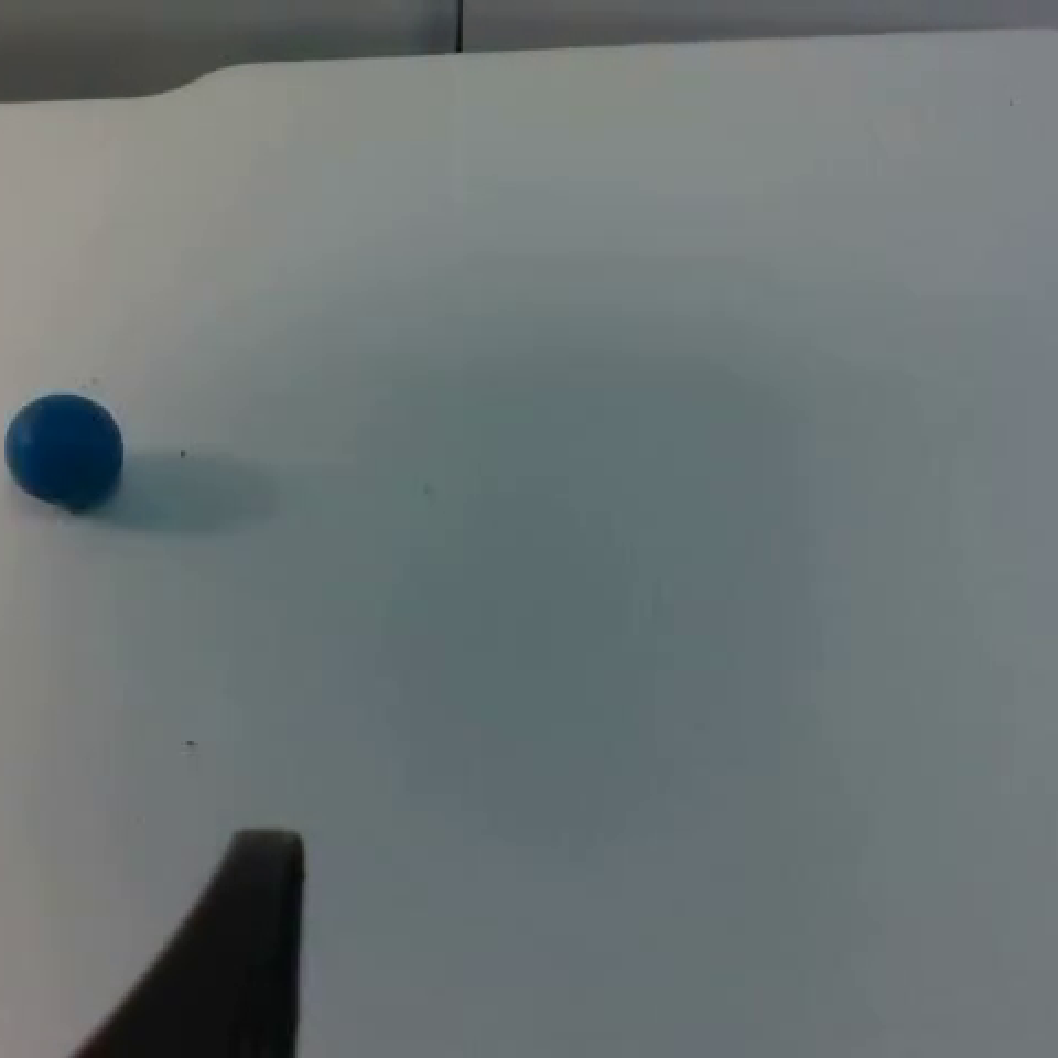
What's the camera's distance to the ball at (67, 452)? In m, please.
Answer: 0.490 meters
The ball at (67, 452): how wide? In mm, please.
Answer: 43 millimeters
